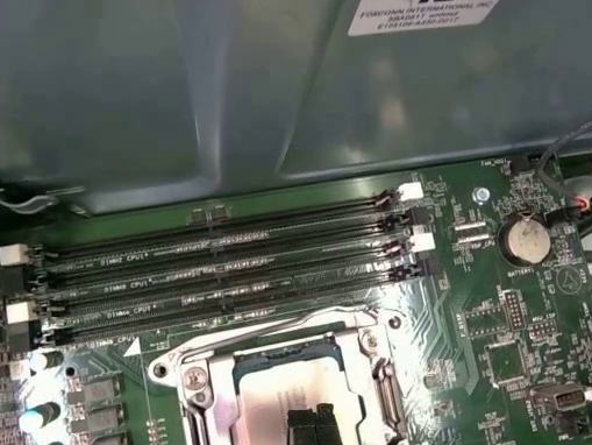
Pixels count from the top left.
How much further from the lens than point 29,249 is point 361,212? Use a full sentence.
The depth offset of point 361,212 relative to point 29,249 is 33 mm.
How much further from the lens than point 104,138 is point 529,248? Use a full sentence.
The depth offset of point 529,248 relative to point 104,138 is 73 mm.
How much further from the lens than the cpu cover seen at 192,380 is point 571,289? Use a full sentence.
The depth offset of point 571,289 relative to the cpu cover seen at 192,380 is 38 mm.
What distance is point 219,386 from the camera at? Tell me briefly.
The camera depth at point 219,386 is 166 mm.
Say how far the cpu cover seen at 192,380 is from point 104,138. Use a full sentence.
The distance separating the cpu cover seen at 192,380 and point 104,138 is roughly 92 mm.
